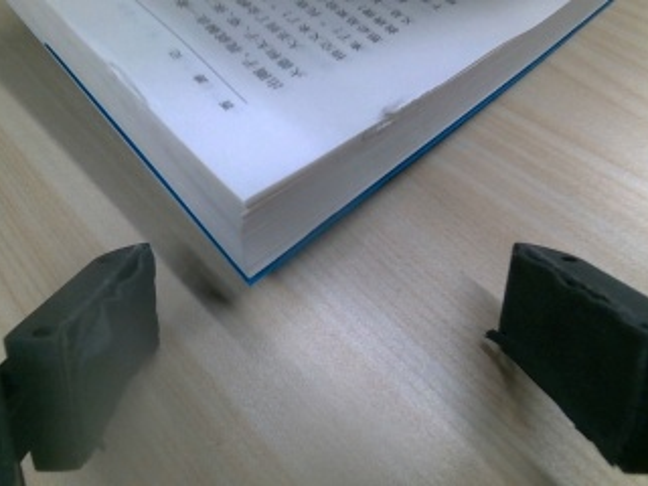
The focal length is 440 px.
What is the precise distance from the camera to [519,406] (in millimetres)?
99

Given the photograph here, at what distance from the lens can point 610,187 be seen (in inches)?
5.08

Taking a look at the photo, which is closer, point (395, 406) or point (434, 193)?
point (395, 406)

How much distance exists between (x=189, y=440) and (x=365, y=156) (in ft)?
0.238

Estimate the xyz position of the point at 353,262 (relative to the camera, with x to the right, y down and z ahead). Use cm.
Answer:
(0.7, 0.5, 11.3)

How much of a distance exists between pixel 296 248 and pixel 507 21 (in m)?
0.084

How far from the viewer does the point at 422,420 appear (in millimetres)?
96

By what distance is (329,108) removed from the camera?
95 mm

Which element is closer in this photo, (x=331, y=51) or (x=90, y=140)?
(x=331, y=51)

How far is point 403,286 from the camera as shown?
0.363 feet

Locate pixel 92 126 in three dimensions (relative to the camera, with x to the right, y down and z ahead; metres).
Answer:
(-0.071, -0.036, 0.130)

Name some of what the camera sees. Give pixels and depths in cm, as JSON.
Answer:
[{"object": "book", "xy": [306, 130], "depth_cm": 9.1}, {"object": "table", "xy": [387, 385], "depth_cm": 9.9}]

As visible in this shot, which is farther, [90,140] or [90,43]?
[90,140]

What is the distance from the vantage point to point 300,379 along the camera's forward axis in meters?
0.098

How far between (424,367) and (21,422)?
0.078 meters

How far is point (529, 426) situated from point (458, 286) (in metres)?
0.033

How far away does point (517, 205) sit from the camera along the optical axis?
0.124m

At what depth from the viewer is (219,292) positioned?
10.7 cm
